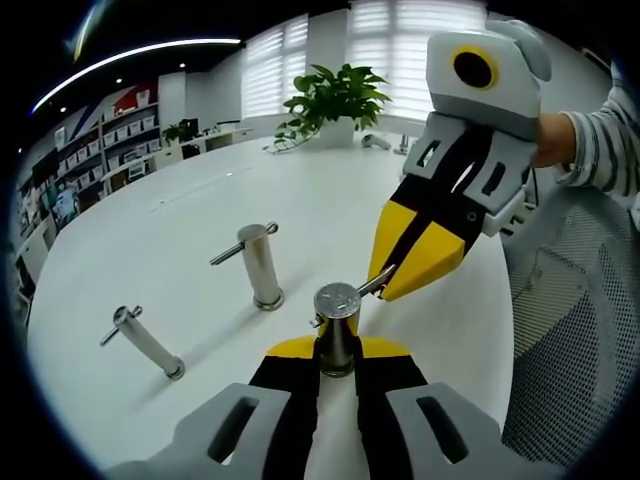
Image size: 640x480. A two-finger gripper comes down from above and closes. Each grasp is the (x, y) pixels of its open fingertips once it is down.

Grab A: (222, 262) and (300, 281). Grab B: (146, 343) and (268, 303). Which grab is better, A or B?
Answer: A

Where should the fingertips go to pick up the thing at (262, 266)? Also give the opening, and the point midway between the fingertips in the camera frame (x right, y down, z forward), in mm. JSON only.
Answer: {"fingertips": [[221, 267], [296, 282]], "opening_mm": 60, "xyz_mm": [-53, 20, 136]}

